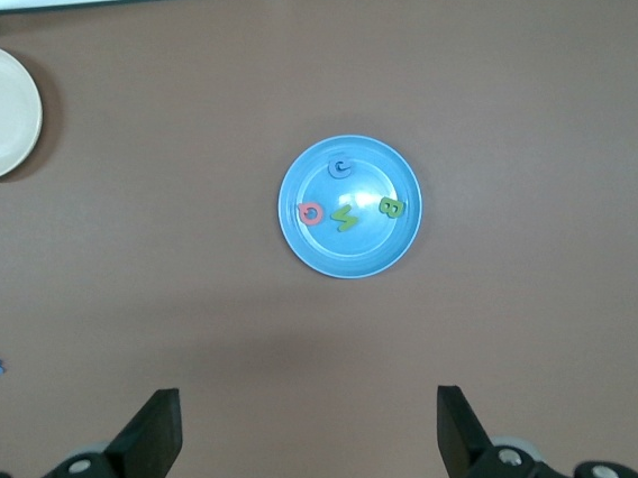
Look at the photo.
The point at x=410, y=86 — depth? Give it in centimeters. about 62 centimeters
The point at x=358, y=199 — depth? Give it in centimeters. about 62 centimeters
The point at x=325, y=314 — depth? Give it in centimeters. about 63 centimeters
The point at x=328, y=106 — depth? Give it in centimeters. about 63 centimeters
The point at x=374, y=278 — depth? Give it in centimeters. about 62 centimeters
